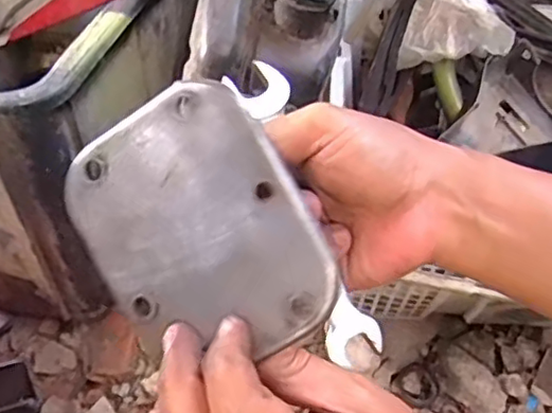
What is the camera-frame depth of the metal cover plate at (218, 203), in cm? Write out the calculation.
Edges: (142, 106), (271, 355)
True span parallel to the image plane ≈ 11.4 cm
Span in the image = √((271 - 142)² + (355 - 106)²) = 280 px
Focal length ≈ 640 px
Distance from the camera = focal length × true span / span in the image = 640 × 11.4 / 280 = 26.1 cm
